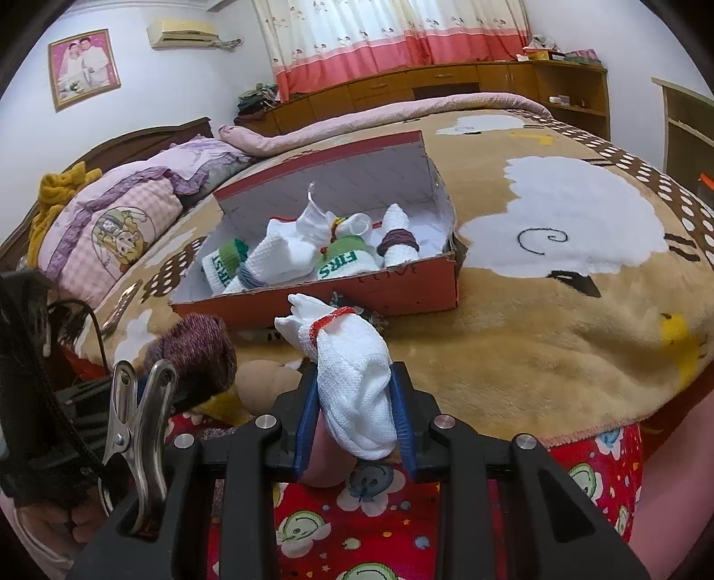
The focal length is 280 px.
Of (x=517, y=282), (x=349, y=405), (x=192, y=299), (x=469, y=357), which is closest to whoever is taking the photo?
(x=349, y=405)

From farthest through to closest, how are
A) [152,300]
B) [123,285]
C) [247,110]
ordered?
[247,110]
[123,285]
[152,300]

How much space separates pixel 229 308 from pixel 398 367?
0.565ft

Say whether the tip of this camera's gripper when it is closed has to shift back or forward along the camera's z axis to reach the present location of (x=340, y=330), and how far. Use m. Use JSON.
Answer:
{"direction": "back", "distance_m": 0.020}

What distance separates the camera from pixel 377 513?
11.5 centimetres

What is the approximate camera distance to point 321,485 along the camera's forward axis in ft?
0.410

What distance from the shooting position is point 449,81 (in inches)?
65.47

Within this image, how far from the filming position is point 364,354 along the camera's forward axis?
0.100m

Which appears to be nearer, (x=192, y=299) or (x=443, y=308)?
(x=443, y=308)

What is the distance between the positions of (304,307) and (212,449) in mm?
77

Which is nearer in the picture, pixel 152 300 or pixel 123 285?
pixel 152 300

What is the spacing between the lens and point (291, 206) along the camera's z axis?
32.6 centimetres

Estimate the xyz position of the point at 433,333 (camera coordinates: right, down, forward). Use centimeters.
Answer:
(5.3, 2.3, 18.6)

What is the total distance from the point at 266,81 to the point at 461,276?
10.344 feet

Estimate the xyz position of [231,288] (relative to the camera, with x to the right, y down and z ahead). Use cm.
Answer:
(-12.1, -1.1, 24.3)

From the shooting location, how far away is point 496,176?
1.033ft

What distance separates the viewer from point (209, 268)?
27.4 centimetres

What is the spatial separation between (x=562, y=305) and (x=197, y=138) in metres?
1.788

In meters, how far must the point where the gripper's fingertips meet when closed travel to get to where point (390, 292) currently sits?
0.073

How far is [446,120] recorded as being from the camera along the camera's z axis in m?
0.762

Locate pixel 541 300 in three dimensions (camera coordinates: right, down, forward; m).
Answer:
(0.131, 0.000, 0.165)

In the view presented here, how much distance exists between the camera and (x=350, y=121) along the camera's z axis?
1059 millimetres

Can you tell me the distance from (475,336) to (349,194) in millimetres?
220

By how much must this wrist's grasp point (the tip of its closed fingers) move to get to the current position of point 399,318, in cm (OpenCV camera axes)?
(3.0, -2.3, 7.7)

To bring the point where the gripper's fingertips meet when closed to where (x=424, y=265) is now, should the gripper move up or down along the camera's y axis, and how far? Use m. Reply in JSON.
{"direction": "up", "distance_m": 0.058}

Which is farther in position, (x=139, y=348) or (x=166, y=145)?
(x=166, y=145)

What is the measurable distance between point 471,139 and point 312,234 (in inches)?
19.15
